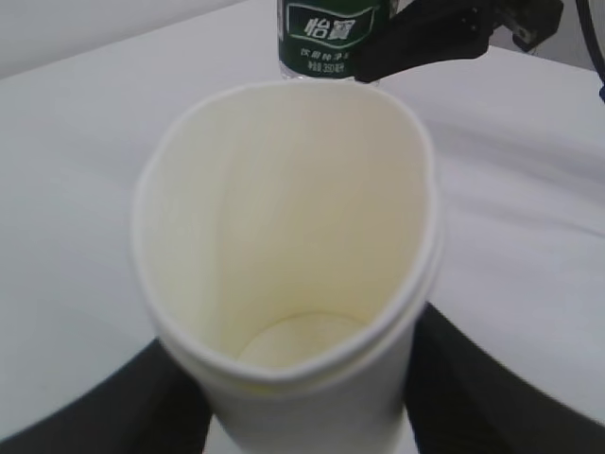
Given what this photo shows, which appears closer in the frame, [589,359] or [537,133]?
[589,359]

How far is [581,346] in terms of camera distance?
0.272 m

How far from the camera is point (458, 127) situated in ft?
1.521

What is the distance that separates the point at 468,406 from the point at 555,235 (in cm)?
32.5

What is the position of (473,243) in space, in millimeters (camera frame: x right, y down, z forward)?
(117, 21, 326)

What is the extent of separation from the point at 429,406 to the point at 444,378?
1.3 cm

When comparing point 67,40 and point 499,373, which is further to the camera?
point 67,40

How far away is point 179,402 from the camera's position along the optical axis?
0.088m

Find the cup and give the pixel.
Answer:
(284, 236)

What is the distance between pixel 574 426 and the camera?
65 mm

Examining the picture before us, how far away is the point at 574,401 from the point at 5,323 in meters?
0.275

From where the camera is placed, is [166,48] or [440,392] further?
[166,48]

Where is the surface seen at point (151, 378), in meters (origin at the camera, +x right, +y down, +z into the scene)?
(-0.027, 0.029, 0.082)

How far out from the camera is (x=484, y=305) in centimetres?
28.2

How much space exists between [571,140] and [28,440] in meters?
0.547

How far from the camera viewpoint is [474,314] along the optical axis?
0.898 ft

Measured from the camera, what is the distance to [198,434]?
100 mm

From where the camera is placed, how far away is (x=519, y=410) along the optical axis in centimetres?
7.0
